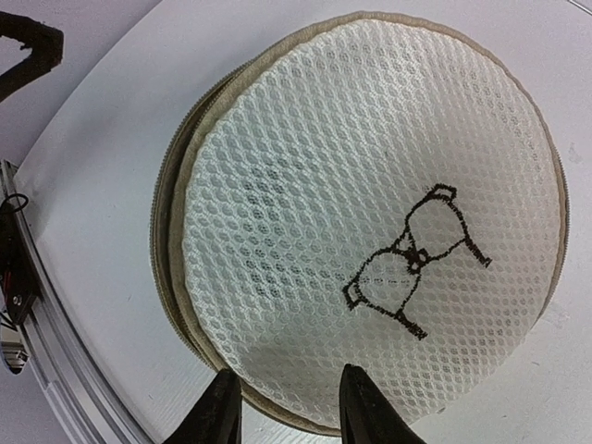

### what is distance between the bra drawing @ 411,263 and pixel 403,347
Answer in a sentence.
A straight line from the bra drawing @ 411,263 to pixel 403,347 would be 3.1 cm long.

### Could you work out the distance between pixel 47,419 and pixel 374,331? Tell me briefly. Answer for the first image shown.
The estimated distance from pixel 374,331 to pixel 47,419 is 38.2 cm.

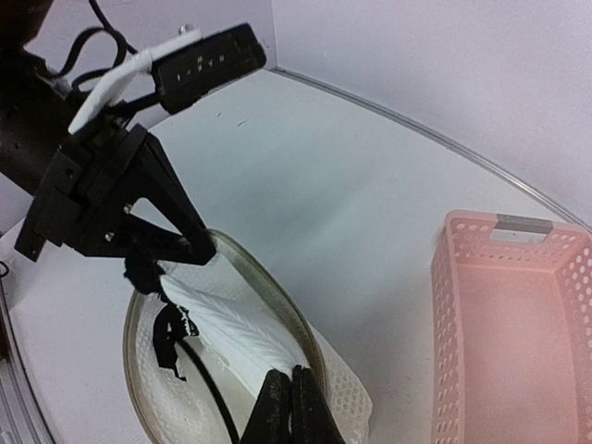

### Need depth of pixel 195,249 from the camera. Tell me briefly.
Along the camera's viewing axis, pixel 195,249 is 18.1 cm out.

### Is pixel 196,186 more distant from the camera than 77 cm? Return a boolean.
False

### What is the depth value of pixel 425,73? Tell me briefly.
Pixel 425,73 appears at a camera distance of 49.0 cm.

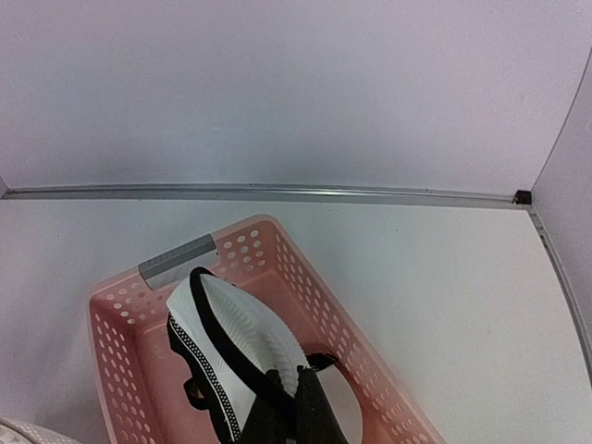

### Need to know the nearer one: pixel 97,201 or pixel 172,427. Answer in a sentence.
Of pixel 97,201 and pixel 172,427, nearest the camera position is pixel 172,427.

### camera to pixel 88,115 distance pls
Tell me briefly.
In camera coordinates, pixel 88,115 has a depth of 43.9 cm.

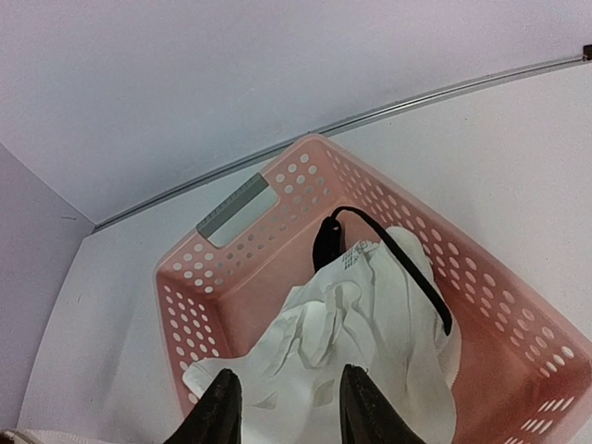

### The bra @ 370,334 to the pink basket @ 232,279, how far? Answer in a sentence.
Measured in 3D, the distance from the bra @ 370,334 to the pink basket @ 232,279 is 21.7 cm.

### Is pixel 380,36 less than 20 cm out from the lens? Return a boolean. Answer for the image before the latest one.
False

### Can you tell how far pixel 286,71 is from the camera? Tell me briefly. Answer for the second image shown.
The camera sees pixel 286,71 at a depth of 73.4 cm.

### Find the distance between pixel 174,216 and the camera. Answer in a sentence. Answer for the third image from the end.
Relative to the camera, pixel 174,216 sits at a depth of 16.2 cm.

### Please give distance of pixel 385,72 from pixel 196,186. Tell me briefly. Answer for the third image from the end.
Straight-line distance, pixel 385,72 to pixel 196,186: 41.0 cm.

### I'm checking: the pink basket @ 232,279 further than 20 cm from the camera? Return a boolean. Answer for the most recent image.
True

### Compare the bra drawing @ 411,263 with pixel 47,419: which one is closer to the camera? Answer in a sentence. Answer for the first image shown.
In the depth comparison of the bra drawing @ 411,263 and pixel 47,419, the closer one is the bra drawing @ 411,263.

